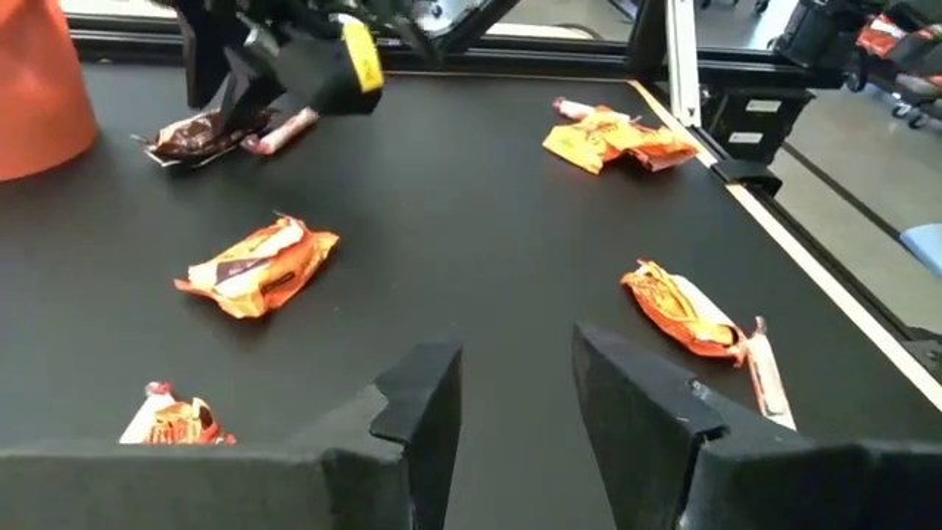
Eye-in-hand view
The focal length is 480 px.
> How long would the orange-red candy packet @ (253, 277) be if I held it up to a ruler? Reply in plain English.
About 0.074 m.
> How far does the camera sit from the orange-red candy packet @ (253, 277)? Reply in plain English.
Its depth is about 0.236 m.
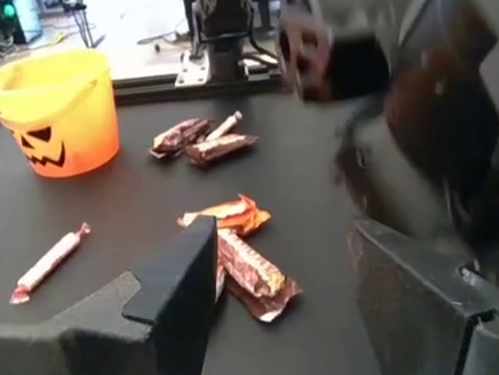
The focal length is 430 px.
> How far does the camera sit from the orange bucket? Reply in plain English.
Its depth is about 0.448 m.
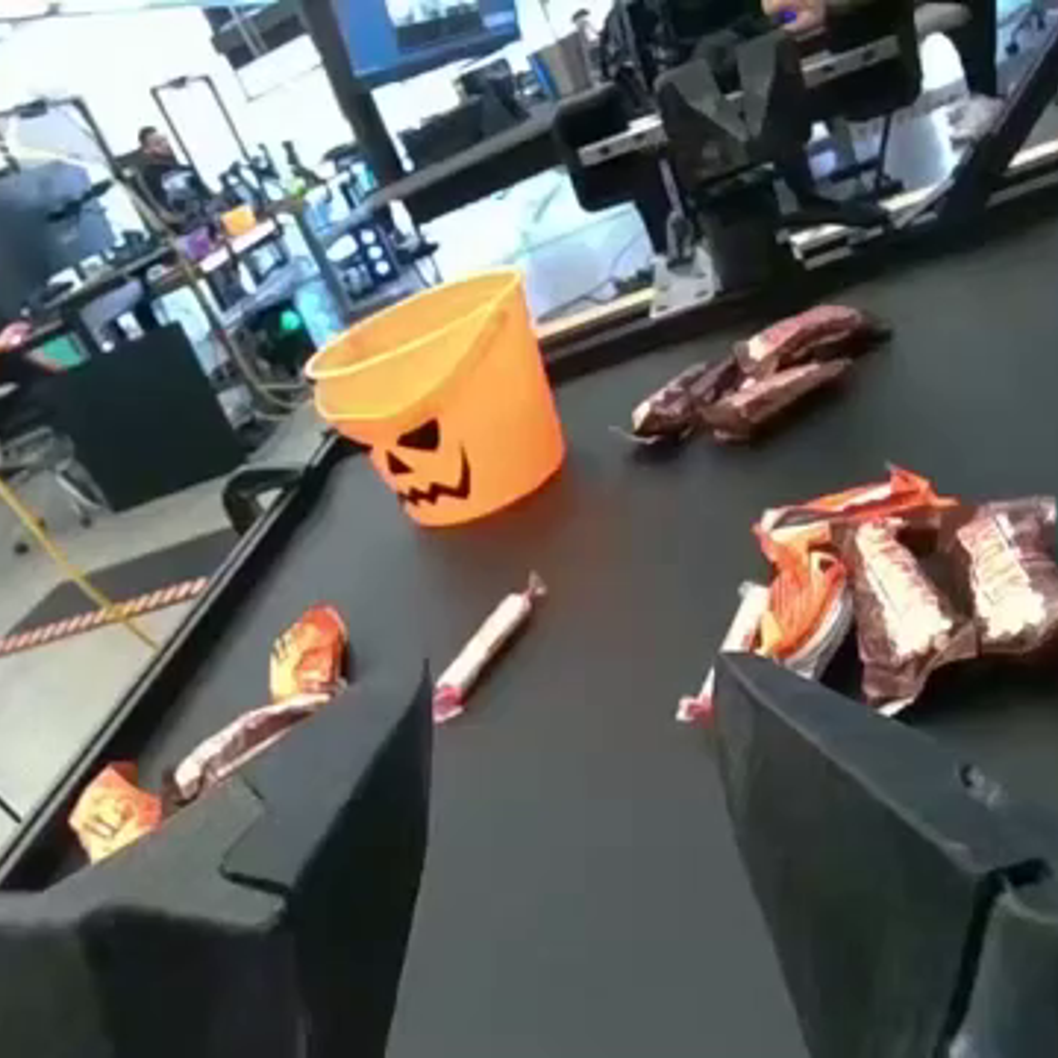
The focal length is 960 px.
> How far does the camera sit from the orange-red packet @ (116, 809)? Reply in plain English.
Its depth is about 0.422 m.
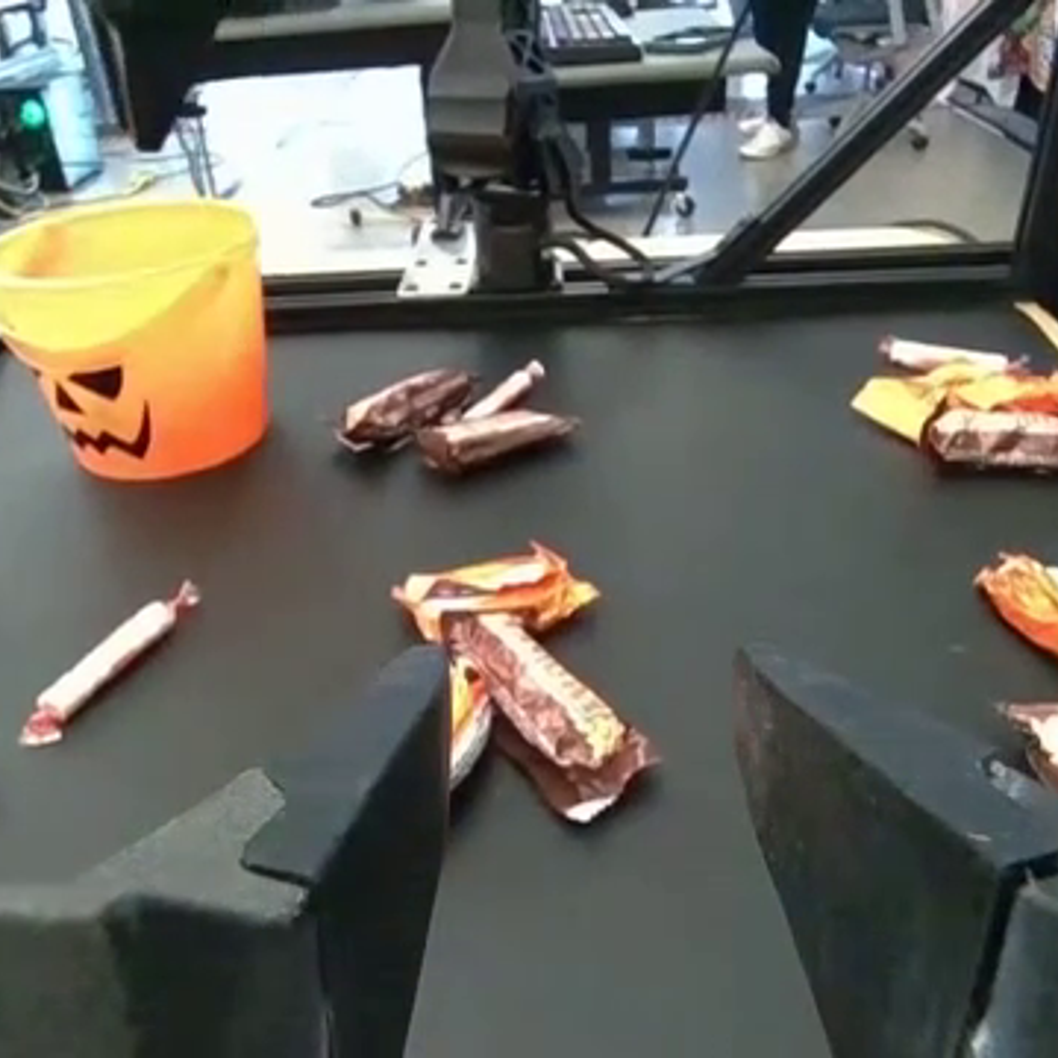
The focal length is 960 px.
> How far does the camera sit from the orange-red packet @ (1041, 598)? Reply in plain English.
Its depth is about 0.368 m.
